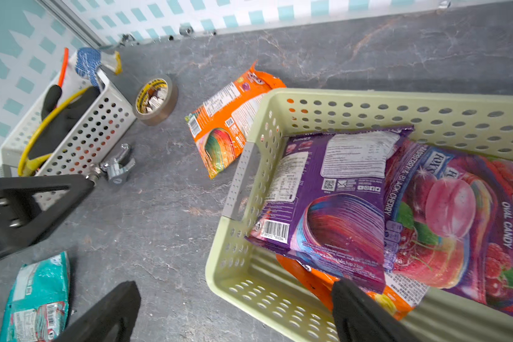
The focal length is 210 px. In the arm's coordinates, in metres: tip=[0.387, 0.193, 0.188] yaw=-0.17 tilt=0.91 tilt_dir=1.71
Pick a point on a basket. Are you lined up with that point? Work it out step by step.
Basket: pixel (267, 284)
Spot straight below the gripper: (290, 283)
Gap right in the image ~ -0.028 m
Gap up in the image ~ -0.002 m
Image right, in the arm's axes = (cos(yaw), sin(yaw)) = (cos(-0.17), sin(-0.17)) = (0.986, -0.169)
Image up, in the arm's axes = (-sin(yaw), cos(yaw)) = (0.169, 0.986)
Move = gap right * image right + gap up * image up = -0.028 * (0.986, -0.169) + (-0.002) * (0.169, 0.986) = (-0.028, 0.003) m
Goal = tip + move = (0.387, 0.193) + (-0.028, 0.003) = (0.359, 0.196) m
Distance to move = sqrt((-0.028)**2 + 0.003**2) = 0.028 m
Lined up (within 0.02 m)? 0.028 >= 0.02, so no
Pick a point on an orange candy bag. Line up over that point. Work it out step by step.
Orange candy bag: pixel (221, 121)
Spot straight below the gripper: (290, 283)
Gap right in the image ~ -0.077 m
Gap up in the image ~ 0.209 m
Image right, in the arm's axes = (cos(yaw), sin(yaw)) = (cos(-0.17), sin(-0.17)) = (0.986, -0.169)
Image up, in the arm's axes = (-sin(yaw), cos(yaw)) = (0.169, 0.986)
Move = gap right * image right + gap up * image up = -0.077 * (0.986, -0.169) + 0.209 * (0.169, 0.986) = (-0.041, 0.219) m
Goal = tip + move = (0.387, 0.193) + (-0.041, 0.219) = (0.346, 0.412) m
Distance to move = sqrt((-0.041)**2 + 0.219**2) = 0.223 m
Lined up before the move (within 0.02 m)? 0.223 >= 0.02, so no
